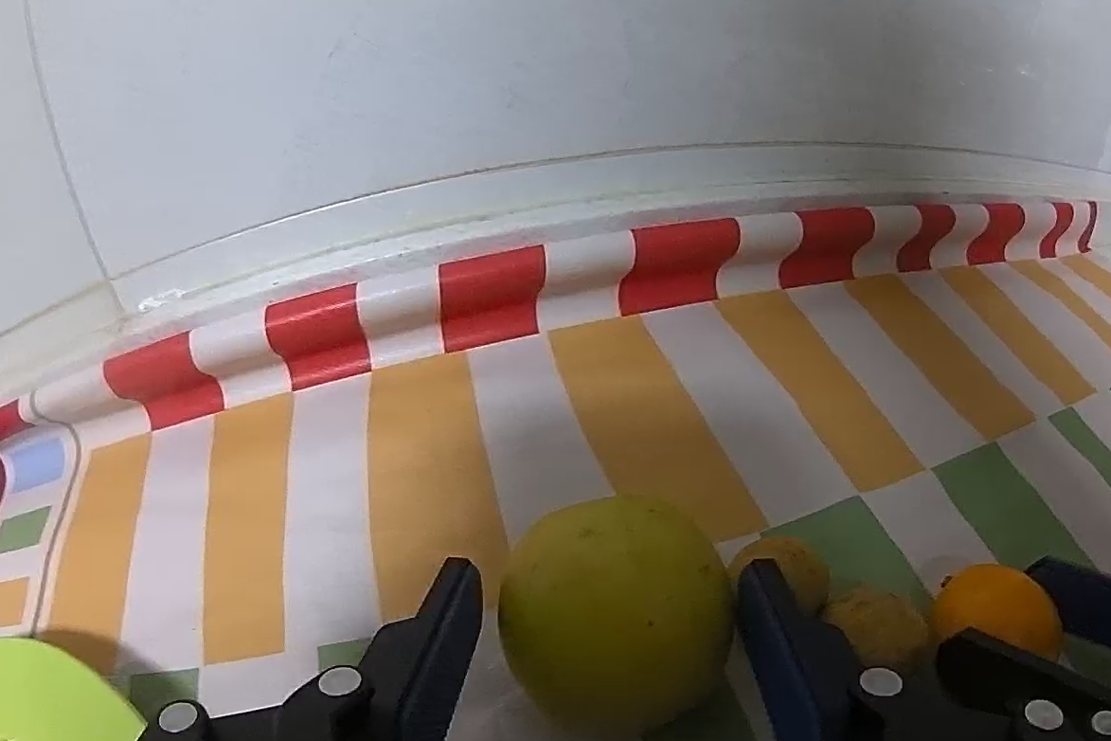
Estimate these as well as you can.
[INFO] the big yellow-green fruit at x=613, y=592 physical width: 4.5 cm.
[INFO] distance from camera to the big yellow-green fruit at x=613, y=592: 9.9 cm.
